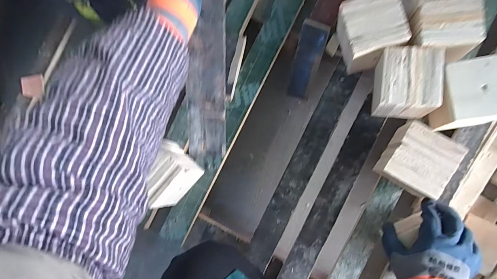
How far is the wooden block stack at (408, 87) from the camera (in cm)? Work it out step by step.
Edge pixels: (373, 82), (443, 82)
Actual size ≈ 12.4 cm
Apparent size = 443 - 373 = 70 px
Focal length ≈ 270 px
Distance from the camera = focal length * actual size / apparent size = 270 * 12.4 / 70 = 47.8 cm
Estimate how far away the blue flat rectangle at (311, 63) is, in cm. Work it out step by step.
Edge pixels: (318, 22), (296, 97)
Actual size ≈ 17.1 cm
Apparent size = sqrt((318 - 296)^2 + (97 - 22)^2) = 78 px
Distance from the camera = focal length * actual size / apparent size = 270 * 17.1 / 78 = 59.2 cm
